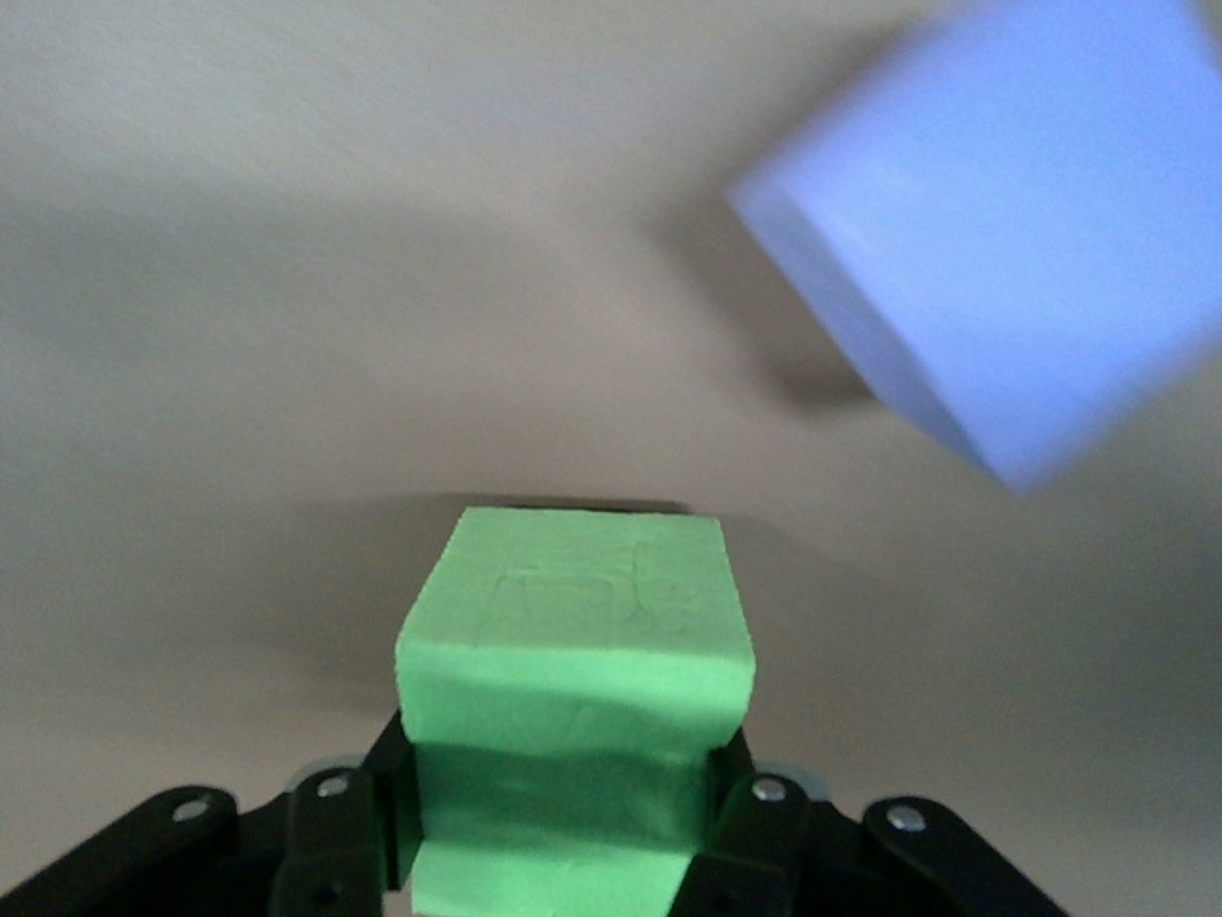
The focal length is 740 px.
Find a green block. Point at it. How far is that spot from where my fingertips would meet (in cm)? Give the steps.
Where the fingertips would meet: pixel (570, 746), depth ≈ 16.4 cm
Green block: pixel (575, 663), depth ≈ 11.8 cm
Ahead = object depth − fingertip depth = 11.8 − 16.4 = -4.6 cm
Right of the fingertips ≈ 0.4 cm
Down from the fingertips ≈ -3.1 cm
Distance = √(ahead² + right² + down²) = √((-4.6)² + 0.4² + (-3.1)²) = 5.6 cm
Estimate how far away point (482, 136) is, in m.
0.163
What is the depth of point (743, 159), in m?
0.164
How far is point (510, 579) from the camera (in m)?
0.140
